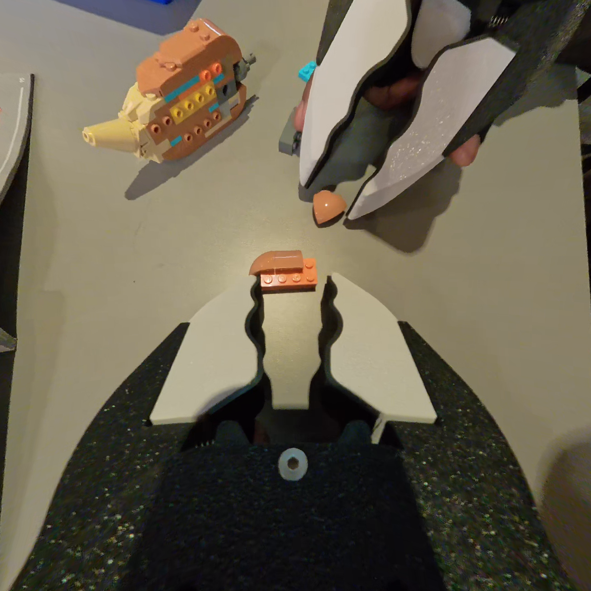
1. Estimate the camera's range to pixel 138,71. In meters, please. Leave out the unit.
0.125
2. What's the depth to pixel 561,75 (meters)? Leave out the unit.
0.211
3. I'd like the distance from the camera to pixel 507,299. In meters, please. Leave out the unit.
0.158
4. Is the separation between pixel 499,190 and the camera under 0.44 m?
yep
5. What is the distance between the camera and pixel 218,527 (meters)? Leave out the unit.
0.042
6. Tell me: pixel 381,426 or pixel 335,306, which is nearer the camera?
pixel 381,426
7. Please determine how far apart pixel 507,299 and pixel 138,71 are. In meters, please. Leave out the unit.
0.246
8. Between pixel 335,306 and pixel 218,527, how far is it (meters)? Leave out the unit.
0.074
